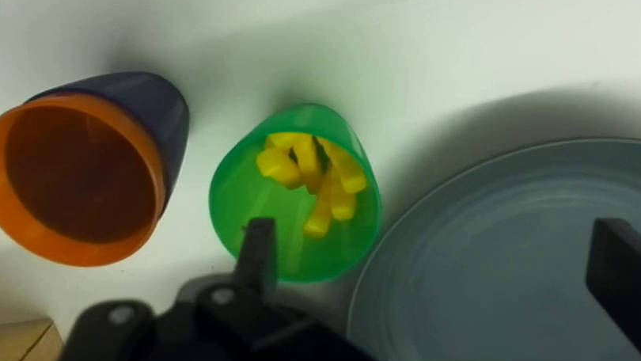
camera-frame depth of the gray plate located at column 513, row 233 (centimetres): 34.0
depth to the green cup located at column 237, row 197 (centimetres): 28.0
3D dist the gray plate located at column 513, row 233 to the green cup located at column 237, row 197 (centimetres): 16.6
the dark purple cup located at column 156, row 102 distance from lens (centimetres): 27.5
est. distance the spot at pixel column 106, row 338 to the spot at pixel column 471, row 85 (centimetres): 25.1
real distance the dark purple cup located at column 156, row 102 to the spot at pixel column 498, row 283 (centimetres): 22.6
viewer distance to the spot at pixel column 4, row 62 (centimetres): 32.3
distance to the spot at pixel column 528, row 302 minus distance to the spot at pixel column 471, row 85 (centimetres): 5.1
